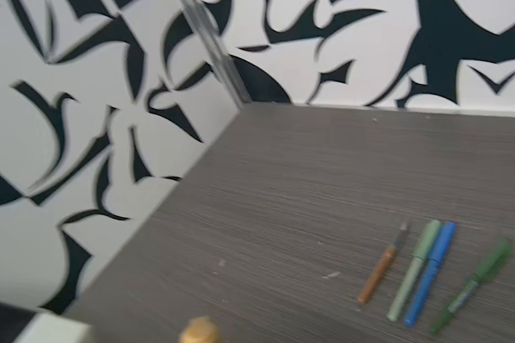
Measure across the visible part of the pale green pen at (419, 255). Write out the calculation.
Physical size ~ 13.6 cm
Edge pixels: (390, 319), (436, 219)
Size in pixels = sqrt((436 - 390)**2 + (319 - 219)**2) = 110 px
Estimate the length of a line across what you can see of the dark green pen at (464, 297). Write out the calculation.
Physical size ~ 13.5 cm
Edge pixels: (435, 334), (510, 242)
Size in pixels = sqrt((510 - 435)**2 + (334 - 242)**2) = 119 px
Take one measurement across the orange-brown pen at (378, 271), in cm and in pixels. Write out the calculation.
Physical size ~ 12.2 cm
Edge pixels: (359, 303), (408, 224)
Size in pixels = sqrt((408 - 359)**2 + (303 - 224)**2) = 93 px
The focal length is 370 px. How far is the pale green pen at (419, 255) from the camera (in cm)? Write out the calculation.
Depth = focal length * physical size / size in pixels = 370 * 13.6 / 110 = 45.7 cm
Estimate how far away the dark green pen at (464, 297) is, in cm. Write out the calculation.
Depth = focal length * physical size / size in pixels = 370 * 13.5 / 119 = 42.0 cm
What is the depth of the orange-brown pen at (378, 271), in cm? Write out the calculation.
Depth = focal length * physical size / size in pixels = 370 * 12.2 / 93 = 48.5 cm
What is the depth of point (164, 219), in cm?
71.0
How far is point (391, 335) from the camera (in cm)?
41.6
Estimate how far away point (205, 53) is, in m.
0.869
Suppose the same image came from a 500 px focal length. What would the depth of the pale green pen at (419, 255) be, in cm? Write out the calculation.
Depth = focal length * physical size / size in pixels = 500 * 13.6 / 110 = 61.8 cm
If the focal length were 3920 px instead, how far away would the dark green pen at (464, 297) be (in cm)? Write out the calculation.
Depth = focal length * physical size / size in pixels = 3920 * 13.5 / 119 = 444.7 cm
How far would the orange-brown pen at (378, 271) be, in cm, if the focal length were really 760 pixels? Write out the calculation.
Depth = focal length * physical size / size in pixels = 760 * 12.2 / 93 = 99.7 cm
